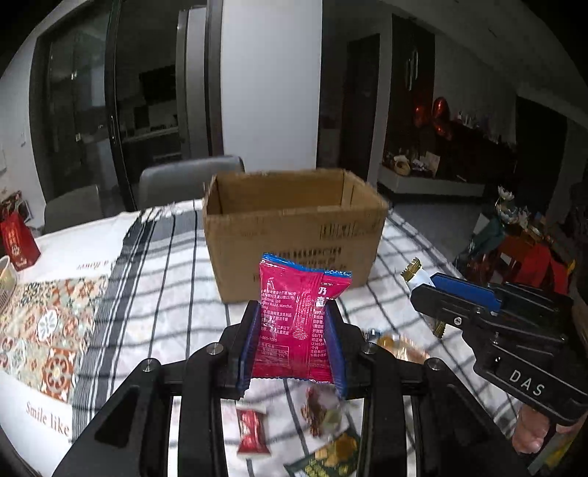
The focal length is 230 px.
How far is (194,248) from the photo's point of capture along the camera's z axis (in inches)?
17.36

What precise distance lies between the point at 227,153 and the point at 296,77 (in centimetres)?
63.4

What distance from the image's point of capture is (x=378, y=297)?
0.34 meters

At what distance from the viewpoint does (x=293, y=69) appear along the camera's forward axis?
3.337 feet

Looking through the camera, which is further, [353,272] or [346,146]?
[346,146]

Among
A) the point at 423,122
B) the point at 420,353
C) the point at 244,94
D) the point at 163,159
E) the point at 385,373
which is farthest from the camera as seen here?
the point at 163,159

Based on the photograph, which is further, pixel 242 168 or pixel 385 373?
pixel 242 168

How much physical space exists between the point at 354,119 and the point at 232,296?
3.22 meters

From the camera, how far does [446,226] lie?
6.641 feet

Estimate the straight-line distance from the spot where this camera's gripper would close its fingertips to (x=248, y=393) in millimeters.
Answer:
167

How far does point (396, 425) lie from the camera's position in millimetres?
43

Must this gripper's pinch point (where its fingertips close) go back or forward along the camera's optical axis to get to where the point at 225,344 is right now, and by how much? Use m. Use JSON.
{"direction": "back", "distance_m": 0.047}

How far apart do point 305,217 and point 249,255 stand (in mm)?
83

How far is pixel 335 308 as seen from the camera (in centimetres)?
11.1

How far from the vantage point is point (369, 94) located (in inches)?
87.76

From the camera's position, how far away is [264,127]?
1.22 m

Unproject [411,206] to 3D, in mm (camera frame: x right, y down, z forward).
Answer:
(1396, -503, 2336)

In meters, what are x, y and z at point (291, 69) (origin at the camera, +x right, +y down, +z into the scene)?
(0.001, -1.056, 1.017)

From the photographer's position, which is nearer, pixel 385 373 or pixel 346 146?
pixel 385 373

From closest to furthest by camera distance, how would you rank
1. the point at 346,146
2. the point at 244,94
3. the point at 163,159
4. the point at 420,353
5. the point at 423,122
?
the point at 420,353, the point at 244,94, the point at 423,122, the point at 163,159, the point at 346,146

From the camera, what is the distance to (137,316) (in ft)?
0.96

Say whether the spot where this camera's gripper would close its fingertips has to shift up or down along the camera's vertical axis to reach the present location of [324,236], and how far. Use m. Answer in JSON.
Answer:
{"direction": "up", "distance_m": 0.050}

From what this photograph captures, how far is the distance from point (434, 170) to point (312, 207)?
2.55 metres

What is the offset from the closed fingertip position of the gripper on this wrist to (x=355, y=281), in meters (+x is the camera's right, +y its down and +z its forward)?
(0.102, 0.016, 0.217)

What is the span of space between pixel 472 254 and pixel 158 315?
2.503ft

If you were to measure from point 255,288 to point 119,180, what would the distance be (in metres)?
1.56

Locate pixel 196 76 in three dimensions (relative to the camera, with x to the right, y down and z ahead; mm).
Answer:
(-588, -1082, 1007)
